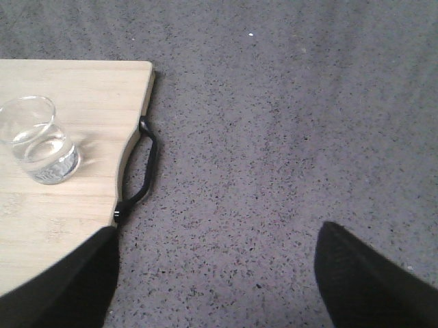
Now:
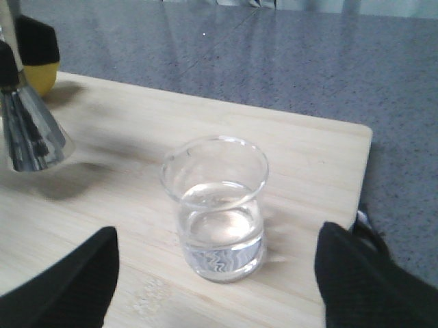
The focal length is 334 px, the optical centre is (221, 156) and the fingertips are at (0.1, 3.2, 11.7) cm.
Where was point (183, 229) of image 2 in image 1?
[20, 159]
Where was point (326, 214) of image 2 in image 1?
[120, 128]
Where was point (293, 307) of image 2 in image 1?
[100, 183]
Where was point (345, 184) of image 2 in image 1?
[132, 106]
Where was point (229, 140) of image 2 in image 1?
[26, 97]
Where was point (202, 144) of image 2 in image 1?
[13, 105]
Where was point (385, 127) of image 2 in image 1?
[168, 58]
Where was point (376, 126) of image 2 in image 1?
[162, 58]
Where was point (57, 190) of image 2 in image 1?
out of view
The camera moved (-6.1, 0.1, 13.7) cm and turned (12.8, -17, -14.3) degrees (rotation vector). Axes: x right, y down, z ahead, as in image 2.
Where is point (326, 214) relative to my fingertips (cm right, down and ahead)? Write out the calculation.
In image 1: (120, 128)
Lens distortion: small
Corrected for the turn = (120, 128) rotated by (-12.8, 17, 14.3) degrees = (222, 191)
Parallax in x = 222 - 326 = -104 px
Pixels from centre = 222 - 221 = 1 px
Depth = (focal length * move right - pixels from centre * move ahead) / parallax = (334 * (-6.1) - 1 * 13.7) / (-104) = (-2037.4 - 13.7) / (-104) = -2051.1 / (-104) = 19.7 cm
Right of the camera = (x - centre x) * depth / focal length = (326 - 221) * 19.7 / 334 = 6.2 cm
Down from the camera = (y - centre y) * depth / focal length = (214 - 156) * 19.7 / 334 = 3.4 cm
Offset = (right, down, depth) - fingertips = (6.2, 3.4, 19.7) - (0.1, 3.2, 11.7) = (6.1, 0.2, 8.0) cm
Between the fingers? no
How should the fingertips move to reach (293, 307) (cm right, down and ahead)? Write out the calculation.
In image 1: (100, 183)
Lens distortion: small
Corrected for the turn = (100, 183) rotated by (-12.8, 17, 14.3) degrees = (189, 238)
Parallax in x = 189 - 293 = -104 px
Pixels from centre = 189 - 221 = -32 px
Depth = (focal length * move right - pixels from centre * move ahead) / parallax = (334 * (-6.1) - (-32) * 13.7) / (-104) = (-2037.4 - (-438.4)) / (-104) = -1599 / (-104) = 15.4 cm
Right of the camera = (x - centre x) * depth / focal length = (293 - 221) * 15.4 / 334 = 3.3 cm
Down from the camera = (y - centre y) * depth / focal length = (307 - 156) * 15.4 / 334 = 7.0 cm
Offset = (right, down, depth) - fingertips = (3.3, 7.0, 15.4) - (0.1, 3.2, 11.7) = (3.2, 3.8, 3.7) cm
Between the fingers? no
